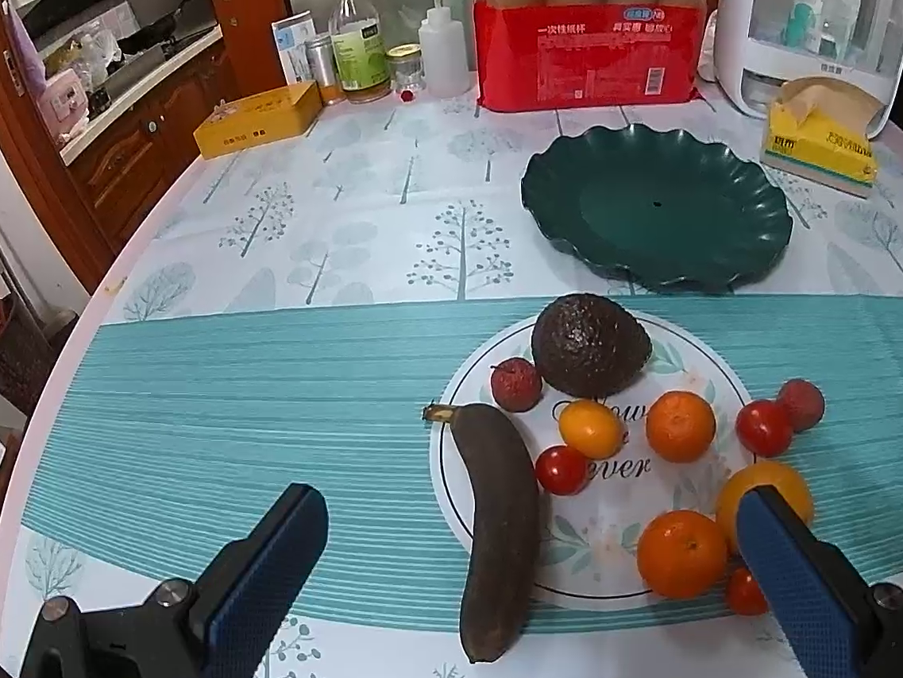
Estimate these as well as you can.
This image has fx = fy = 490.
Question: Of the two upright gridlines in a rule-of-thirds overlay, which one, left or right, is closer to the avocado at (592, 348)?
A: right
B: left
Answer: A

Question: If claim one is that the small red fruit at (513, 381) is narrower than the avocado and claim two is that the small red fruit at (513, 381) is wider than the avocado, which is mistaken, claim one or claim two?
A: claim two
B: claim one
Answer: A

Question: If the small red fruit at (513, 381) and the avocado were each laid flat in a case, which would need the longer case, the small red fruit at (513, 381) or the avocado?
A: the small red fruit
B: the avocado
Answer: B

